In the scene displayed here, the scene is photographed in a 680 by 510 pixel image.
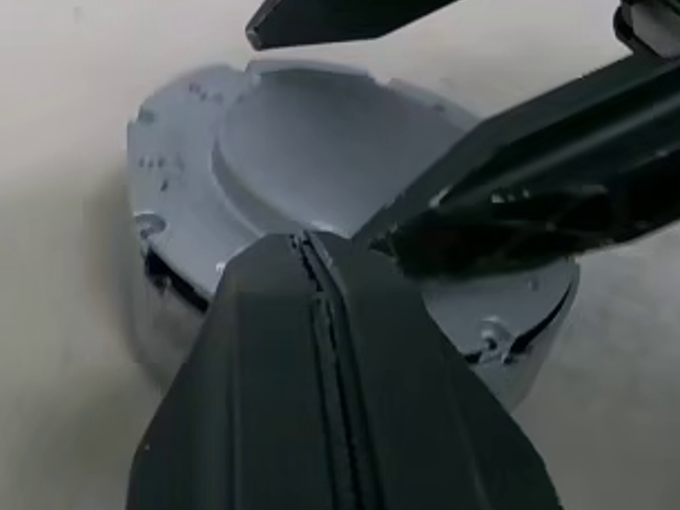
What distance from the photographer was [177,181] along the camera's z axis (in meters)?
0.163

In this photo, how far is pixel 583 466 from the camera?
17.3cm

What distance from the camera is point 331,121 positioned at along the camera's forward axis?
0.178 metres

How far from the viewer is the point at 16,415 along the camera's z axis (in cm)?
15.4

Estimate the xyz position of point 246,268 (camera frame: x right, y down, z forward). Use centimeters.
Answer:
(-0.9, 0.1, 8.4)

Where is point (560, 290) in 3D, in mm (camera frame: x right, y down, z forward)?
(36, 5, 153)

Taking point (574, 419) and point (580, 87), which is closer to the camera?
point (580, 87)

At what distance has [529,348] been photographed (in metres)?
0.149

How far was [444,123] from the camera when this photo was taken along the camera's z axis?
18.6 centimetres

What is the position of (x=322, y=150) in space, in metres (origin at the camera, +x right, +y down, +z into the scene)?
(-0.004, -0.021, 0.170)

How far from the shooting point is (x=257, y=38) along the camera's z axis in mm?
186

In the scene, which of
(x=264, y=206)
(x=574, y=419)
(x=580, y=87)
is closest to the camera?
(x=580, y=87)

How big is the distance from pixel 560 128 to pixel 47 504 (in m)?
0.099

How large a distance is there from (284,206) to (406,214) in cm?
3.1

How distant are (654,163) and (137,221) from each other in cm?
8.5

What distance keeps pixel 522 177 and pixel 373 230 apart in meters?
0.024

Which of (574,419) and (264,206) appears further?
(574,419)

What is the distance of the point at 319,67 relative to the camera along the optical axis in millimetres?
193

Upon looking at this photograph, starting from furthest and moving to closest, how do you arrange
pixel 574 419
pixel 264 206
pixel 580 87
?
1. pixel 574 419
2. pixel 264 206
3. pixel 580 87

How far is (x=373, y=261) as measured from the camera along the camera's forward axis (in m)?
0.084
